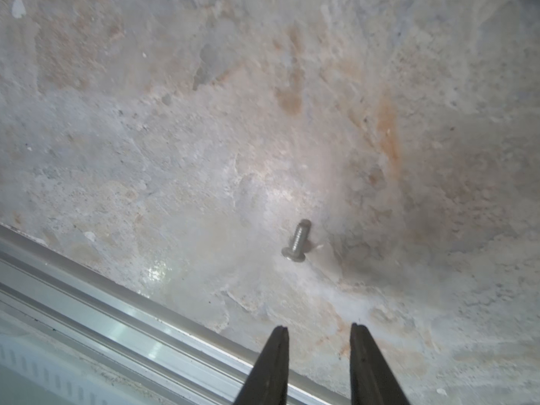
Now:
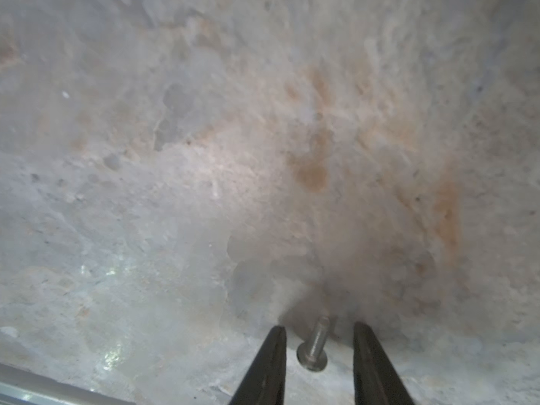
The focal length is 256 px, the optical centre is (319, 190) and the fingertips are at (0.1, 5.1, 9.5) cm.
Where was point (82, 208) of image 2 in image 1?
[146, 134]
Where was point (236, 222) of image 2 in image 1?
[242, 142]
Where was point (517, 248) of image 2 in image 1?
[445, 160]
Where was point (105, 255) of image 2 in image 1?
[156, 171]
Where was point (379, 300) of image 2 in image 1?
[344, 209]
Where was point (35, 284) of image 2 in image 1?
[110, 196]
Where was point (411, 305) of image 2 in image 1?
[369, 214]
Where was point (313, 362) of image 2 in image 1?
[295, 256]
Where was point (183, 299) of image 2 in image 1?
[205, 208]
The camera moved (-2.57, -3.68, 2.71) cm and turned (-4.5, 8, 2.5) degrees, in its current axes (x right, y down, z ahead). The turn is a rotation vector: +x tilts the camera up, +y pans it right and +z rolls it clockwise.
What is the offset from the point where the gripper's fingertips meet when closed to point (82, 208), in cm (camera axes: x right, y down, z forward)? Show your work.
Match in image 1: (146, 134)
Lens distortion: small, but non-square pixels can throw off triangulation
Depth by eye ≈ 8.6 cm
Right of the camera = (x - centre x) × depth / focal length = (82 - 319) × 8.6 / 256 = -8.0 cm
Down from the camera = (y - centre y) × depth / focal length = (208 - 190) × 8.6 / 256 = 0.6 cm
From the fingertips = (right, down, depth) - fingertips = (-8.0, 0.6, 8.6) - (0.1, 5.1, 9.5) = (-8.1, -4.5, -0.9) cm
Between the fingers? no
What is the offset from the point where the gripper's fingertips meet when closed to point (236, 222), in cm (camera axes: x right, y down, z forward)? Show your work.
Match in image 1: (242, 142)
Lens distortion: small
Without the rotation = (242, 142) rotated by (4.5, -8, -2.5) degrees = (196, 122)
Shift in y = 122 - 222 = -100 px
Pixels from centre = 122 - 190 = -68 px
Depth = (focal length × move down - pixels from centre × move ahead) / shift = (256 × (-3.68) - (-68) × 2.71) / (-100) = (-942.08 - (-184.28)) / (-100) = -757.8 / (-100) = 7.6 cm
Right of the camera = (x - centre x) × depth / focal length = (236 - 319) × 7.6 / 256 = -2.5 cm
Down from the camera = (y - centre y) × depth / focal length = (222 - 190) × 7.6 / 256 = 0.9 cm
From the fingertips = (right, down, depth) - fingertips = (-2.5, 0.9, 7.6) - (0.1, 5.1, 9.5) = (-2.6, -4.2, -1.9) cm
Between the fingers? no
